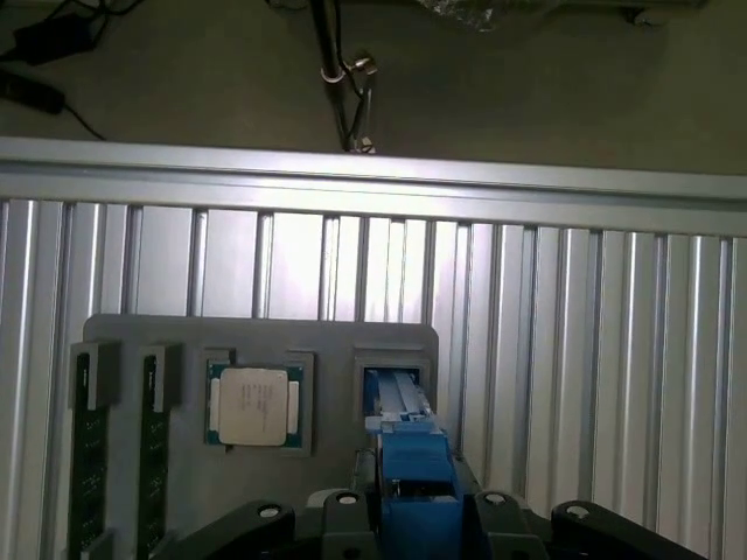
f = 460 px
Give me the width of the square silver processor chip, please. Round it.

~4cm

